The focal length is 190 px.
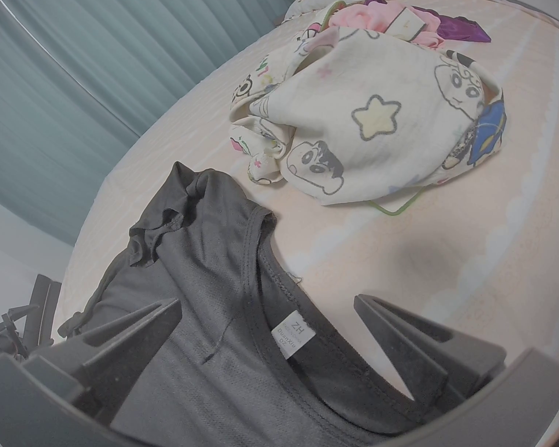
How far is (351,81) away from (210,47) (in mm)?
1500

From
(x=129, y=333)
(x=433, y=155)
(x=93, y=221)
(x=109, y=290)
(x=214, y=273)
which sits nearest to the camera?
(x=129, y=333)

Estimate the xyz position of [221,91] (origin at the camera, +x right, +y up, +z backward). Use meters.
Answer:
(-0.162, 0.382, -0.456)

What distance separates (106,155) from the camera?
3.626ft

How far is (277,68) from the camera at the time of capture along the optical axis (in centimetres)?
11.3

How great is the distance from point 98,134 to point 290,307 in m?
1.764

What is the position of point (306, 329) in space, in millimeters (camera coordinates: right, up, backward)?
(18, -66, -111)

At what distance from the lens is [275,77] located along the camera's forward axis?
116 mm

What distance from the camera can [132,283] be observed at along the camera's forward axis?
206 mm

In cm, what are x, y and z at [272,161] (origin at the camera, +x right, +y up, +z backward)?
(-0.5, 4.8, -14.4)

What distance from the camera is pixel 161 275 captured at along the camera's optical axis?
18.6cm

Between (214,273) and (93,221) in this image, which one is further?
(93,221)

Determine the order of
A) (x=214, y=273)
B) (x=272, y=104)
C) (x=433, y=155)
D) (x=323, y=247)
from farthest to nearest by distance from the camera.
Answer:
1. (x=214, y=273)
2. (x=323, y=247)
3. (x=272, y=104)
4. (x=433, y=155)

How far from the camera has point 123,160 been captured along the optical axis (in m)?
0.838

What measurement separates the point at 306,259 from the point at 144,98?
1.570 meters

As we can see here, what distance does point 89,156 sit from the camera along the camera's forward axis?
40.59 inches

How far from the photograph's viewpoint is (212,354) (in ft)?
0.396

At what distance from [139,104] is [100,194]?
732mm

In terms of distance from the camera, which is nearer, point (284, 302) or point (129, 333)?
point (129, 333)

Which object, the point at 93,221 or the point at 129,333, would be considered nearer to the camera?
the point at 129,333

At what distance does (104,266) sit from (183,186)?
29.5 cm

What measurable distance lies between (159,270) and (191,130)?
0.353 metres

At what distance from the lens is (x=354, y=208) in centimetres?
13.5
